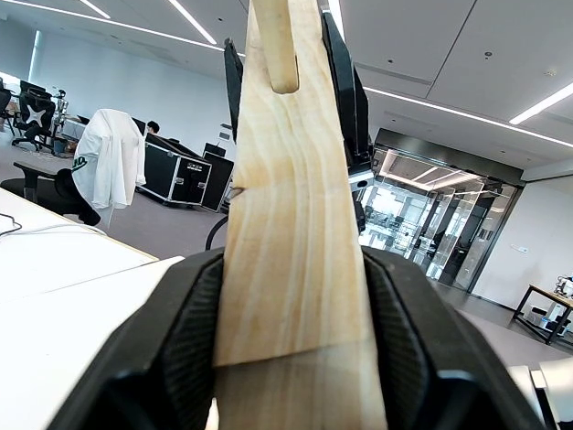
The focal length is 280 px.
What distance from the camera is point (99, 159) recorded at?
5.873ft

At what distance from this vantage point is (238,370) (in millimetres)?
65

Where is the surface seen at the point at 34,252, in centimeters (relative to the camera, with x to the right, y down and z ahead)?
(-58.1, 8.6, 64.3)

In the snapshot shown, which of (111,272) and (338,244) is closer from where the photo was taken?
(338,244)

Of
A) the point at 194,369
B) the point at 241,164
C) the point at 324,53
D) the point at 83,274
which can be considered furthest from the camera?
the point at 83,274

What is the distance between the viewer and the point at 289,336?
0.07 metres

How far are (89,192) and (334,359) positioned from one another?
7.334 feet

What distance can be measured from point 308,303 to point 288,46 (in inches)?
3.39

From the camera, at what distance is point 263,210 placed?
8.3 cm

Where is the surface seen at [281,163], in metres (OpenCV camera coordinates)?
(-0.001, -0.017, 0.091)

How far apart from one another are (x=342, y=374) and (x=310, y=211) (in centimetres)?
4.3

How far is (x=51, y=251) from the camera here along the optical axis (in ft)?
2.21

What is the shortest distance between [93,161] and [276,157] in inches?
83.13

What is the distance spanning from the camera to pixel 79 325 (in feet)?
1.52

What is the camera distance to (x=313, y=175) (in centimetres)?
8.7

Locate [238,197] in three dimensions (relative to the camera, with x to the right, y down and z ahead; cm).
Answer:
(-1.5, -0.5, 8.7)

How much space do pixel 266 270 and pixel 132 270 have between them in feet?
2.45

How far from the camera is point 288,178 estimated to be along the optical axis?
0.09m

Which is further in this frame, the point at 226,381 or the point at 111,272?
the point at 111,272

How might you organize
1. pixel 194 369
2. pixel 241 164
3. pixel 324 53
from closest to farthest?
pixel 194 369
pixel 241 164
pixel 324 53

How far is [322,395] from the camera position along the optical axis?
61 millimetres

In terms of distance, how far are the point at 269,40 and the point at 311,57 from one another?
0.02 m

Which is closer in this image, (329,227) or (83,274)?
(329,227)
